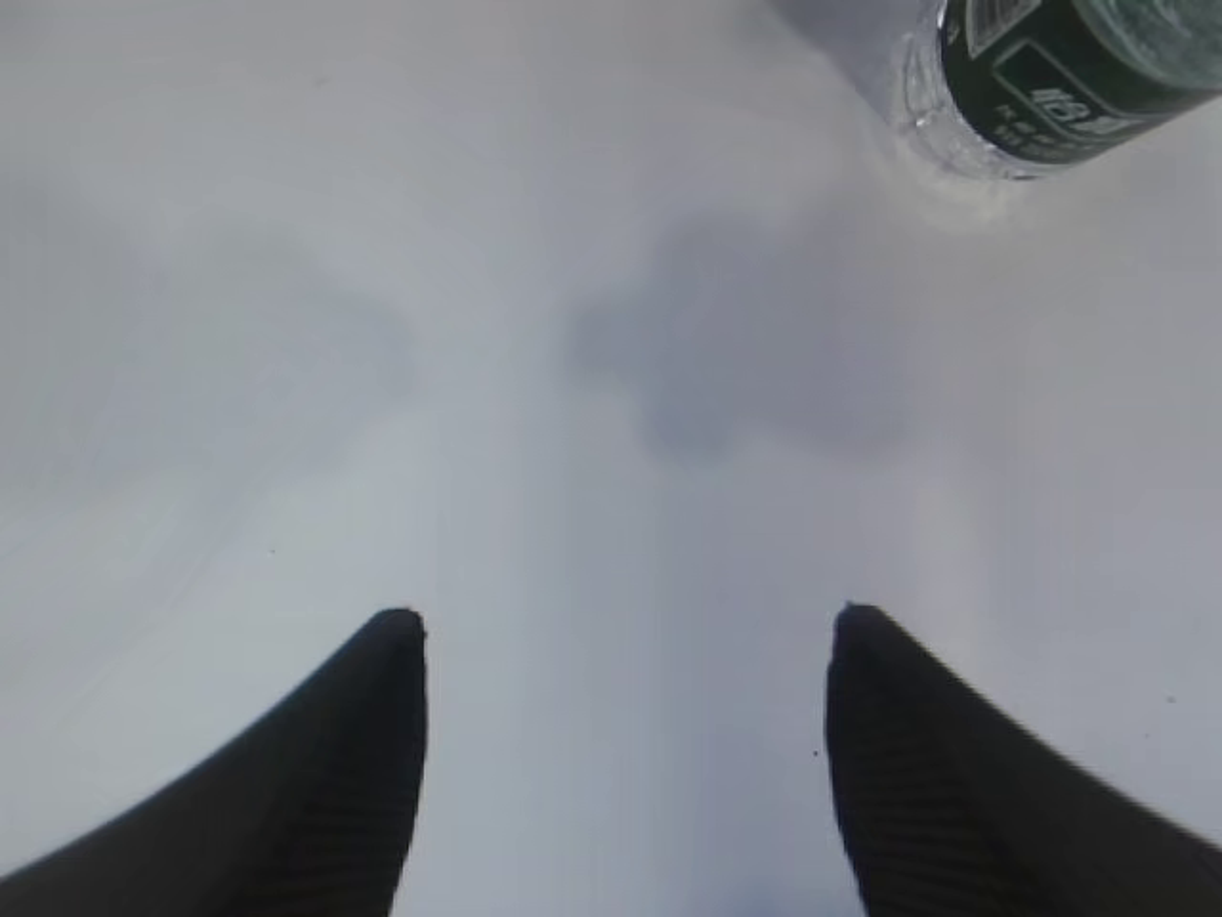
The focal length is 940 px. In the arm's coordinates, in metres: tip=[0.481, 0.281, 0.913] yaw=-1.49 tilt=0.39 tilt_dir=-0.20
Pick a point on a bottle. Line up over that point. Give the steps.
Bottle: at (1020, 86)
Where the gripper would land: (563, 543)
Gap right in the picture: about 0.099 m
Gap up in the picture: about 0.110 m
Picture right, in the arm's axes = (cos(yaw), sin(yaw)) = (cos(-1.49), sin(-1.49)) = (0.081, -0.997)
Picture up, in the arm's axes = (-sin(yaw), cos(yaw)) = (0.997, 0.081)
Move = gap right * picture right + gap up * picture up = 0.099 * (0.081, -0.997) + 0.110 * (0.997, 0.081) = (0.118, -0.090) m
Target = tip + move = (0.481, 0.281) + (0.118, -0.090) = (0.599, 0.191) m
Distance to move = sqrt(0.118^2 + (-0.090)^2) = 0.148 m
Already lined up (within 0.02 m)? 0.148 >= 0.02, so no
